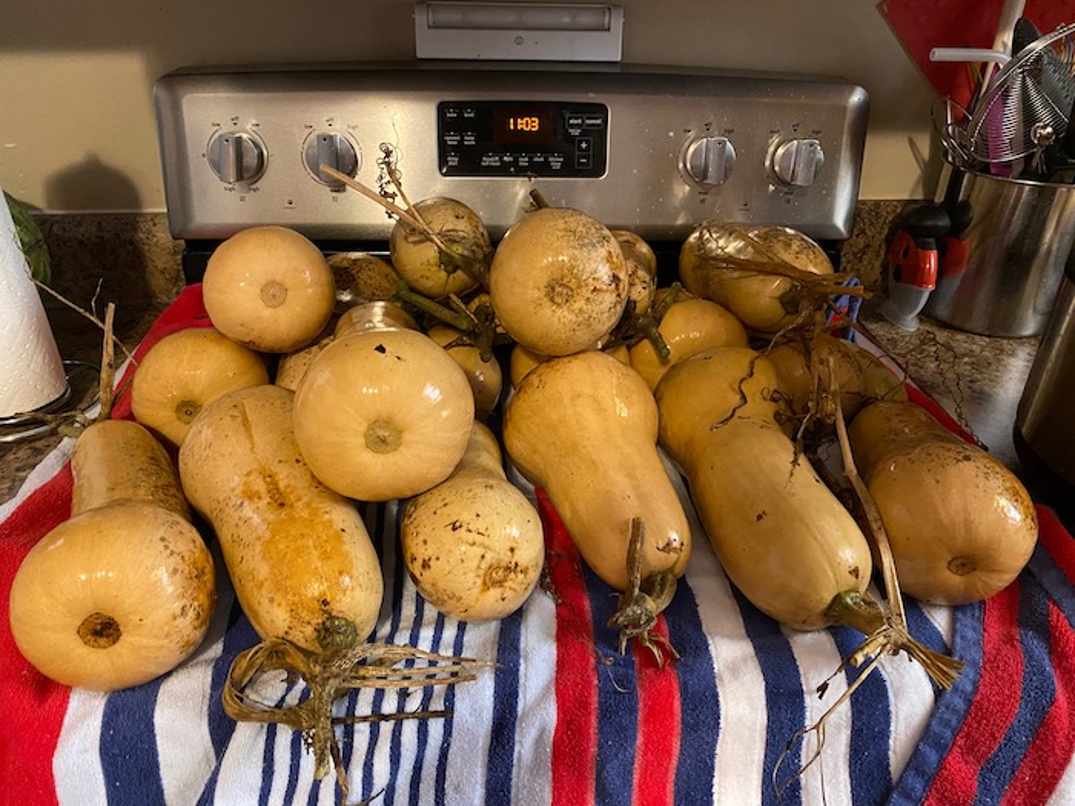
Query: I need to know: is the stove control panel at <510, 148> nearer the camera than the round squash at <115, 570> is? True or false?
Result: false
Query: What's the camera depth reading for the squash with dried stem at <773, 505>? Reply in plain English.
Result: It's about 801 mm away.
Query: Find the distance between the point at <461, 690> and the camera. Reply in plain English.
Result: 728 mm, roughly.
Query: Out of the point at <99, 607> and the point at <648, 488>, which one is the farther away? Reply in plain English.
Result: I think the point at <648, 488>.
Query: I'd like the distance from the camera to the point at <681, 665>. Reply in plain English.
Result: About 747 mm from the camera.
